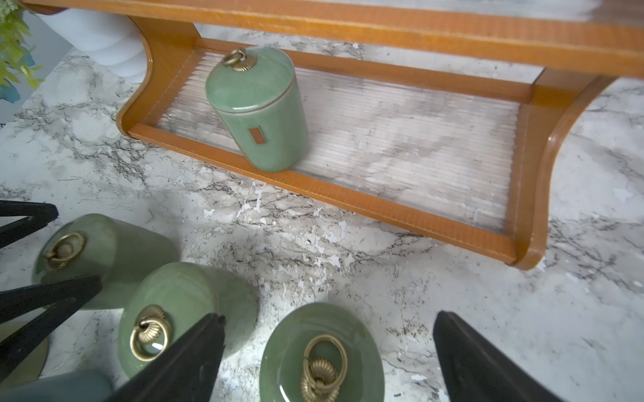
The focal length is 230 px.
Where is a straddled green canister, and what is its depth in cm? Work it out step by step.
Pixel: (251, 82)
Endpoints: (228, 130), (297, 85)
Span in pixels = sqrt((297 - 228)^2 + (130 - 85)^2) = 82 px
Physical span ≈ 7.0 cm
Distance = focal length * physical span / span in pixels = 230 * 7.0 / 82 = 19.6 cm
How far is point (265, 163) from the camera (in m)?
0.23
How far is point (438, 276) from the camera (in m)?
0.21
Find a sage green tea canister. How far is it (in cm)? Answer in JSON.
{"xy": [186, 290], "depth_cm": 15.7}
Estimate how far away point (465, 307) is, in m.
0.20
